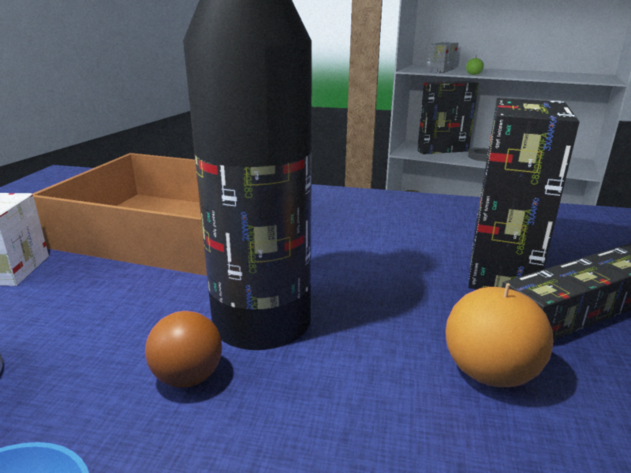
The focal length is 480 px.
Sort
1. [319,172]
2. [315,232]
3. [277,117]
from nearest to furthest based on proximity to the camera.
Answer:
[277,117] < [315,232] < [319,172]

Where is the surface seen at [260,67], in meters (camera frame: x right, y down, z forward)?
(-0.034, -0.106, 0.302)

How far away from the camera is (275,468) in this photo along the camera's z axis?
0.963ft

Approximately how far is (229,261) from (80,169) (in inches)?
23.16

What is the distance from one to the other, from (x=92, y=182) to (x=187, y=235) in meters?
0.21

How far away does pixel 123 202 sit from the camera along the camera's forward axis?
26.68 inches

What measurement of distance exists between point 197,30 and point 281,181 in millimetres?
110

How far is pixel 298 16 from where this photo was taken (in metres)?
0.32

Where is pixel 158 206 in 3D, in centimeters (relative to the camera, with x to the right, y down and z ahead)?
(-21.7, -4.1, 66.6)

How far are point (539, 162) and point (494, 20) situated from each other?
5.550ft

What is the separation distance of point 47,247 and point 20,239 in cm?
7.1

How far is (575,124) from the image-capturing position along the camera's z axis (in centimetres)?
39.4

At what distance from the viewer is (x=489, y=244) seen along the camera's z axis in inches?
18.06

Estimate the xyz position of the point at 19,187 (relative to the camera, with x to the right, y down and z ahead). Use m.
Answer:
(-0.454, -0.076, 0.742)

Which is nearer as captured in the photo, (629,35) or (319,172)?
(629,35)

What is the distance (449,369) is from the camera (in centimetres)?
37.6

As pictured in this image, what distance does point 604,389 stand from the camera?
0.36 metres

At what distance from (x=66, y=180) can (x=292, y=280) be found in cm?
35.6

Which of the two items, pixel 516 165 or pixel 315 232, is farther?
pixel 315 232

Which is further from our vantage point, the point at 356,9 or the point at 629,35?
the point at 629,35

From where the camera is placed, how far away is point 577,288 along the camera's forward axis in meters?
0.41

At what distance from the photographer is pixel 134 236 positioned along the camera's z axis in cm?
50.9

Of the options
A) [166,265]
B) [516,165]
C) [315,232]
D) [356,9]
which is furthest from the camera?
[356,9]
